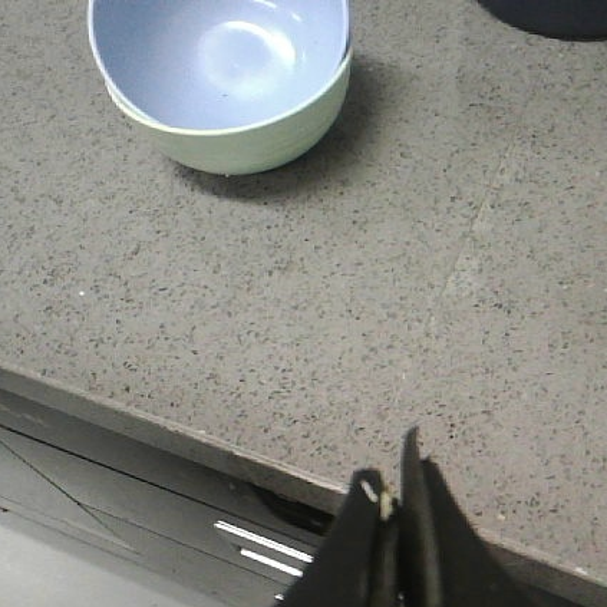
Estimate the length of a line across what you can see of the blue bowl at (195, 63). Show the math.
Physical span ≈ 12.3 cm
Opposite edges: (98, 65), (339, 65)
Span in the image = 339 − 98 = 241 px
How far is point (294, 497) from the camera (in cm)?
33.0
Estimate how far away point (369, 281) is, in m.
0.361
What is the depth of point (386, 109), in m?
0.434
